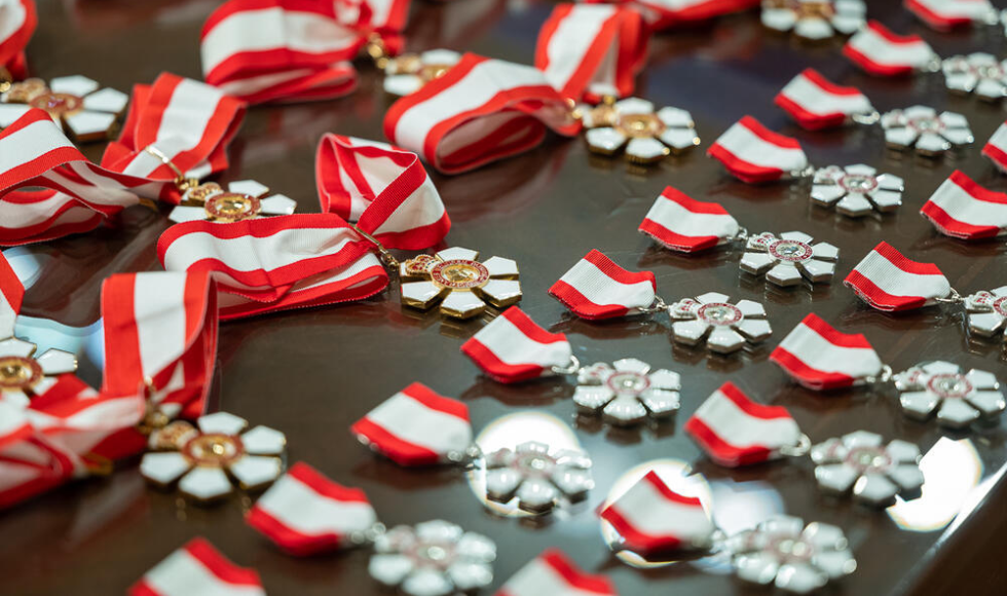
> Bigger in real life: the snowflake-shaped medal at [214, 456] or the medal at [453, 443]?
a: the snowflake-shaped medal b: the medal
b
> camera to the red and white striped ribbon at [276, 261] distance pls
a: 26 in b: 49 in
a
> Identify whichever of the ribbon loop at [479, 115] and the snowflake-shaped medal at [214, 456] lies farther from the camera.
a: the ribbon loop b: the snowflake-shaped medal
a
